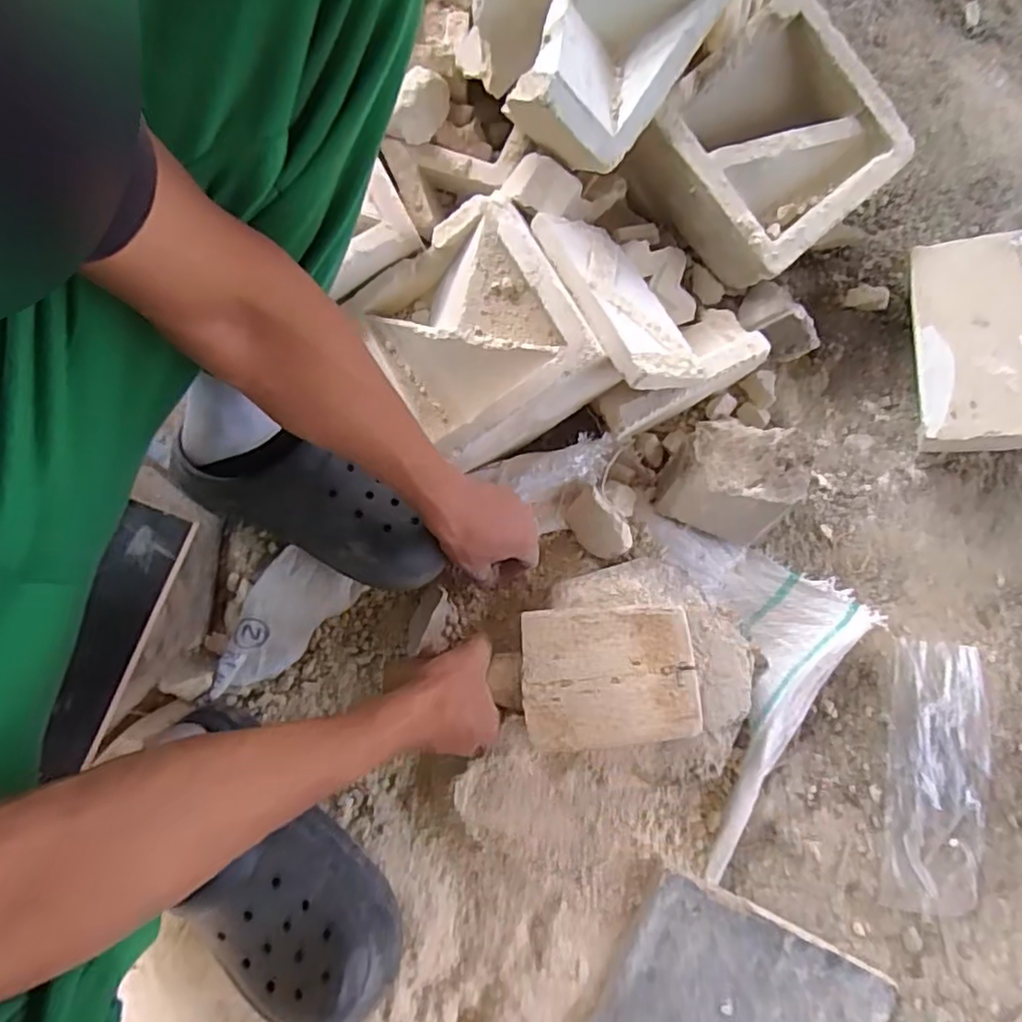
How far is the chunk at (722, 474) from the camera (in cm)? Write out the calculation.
Opposite edges: (657, 483), (809, 483)
Actual size ≈ 14.7 cm
Size in pixels = 809 - 657 = 152 px
Focal length ≈ 650 px
Depth = focal length · actual size / size in pixels = 650 · 14.7 / 152 = 62.9 cm
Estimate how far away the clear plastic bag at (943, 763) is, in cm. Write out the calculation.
Opposite edges: (947, 642), (928, 918)
Actual size ≈ 26.2 cm
Size in pixels = √((947 - 928)² + (918 - 642)²) = 277 px
Depth = focal length · actual size / size in pixels = 650 · 26.2 / 277 = 61.5 cm
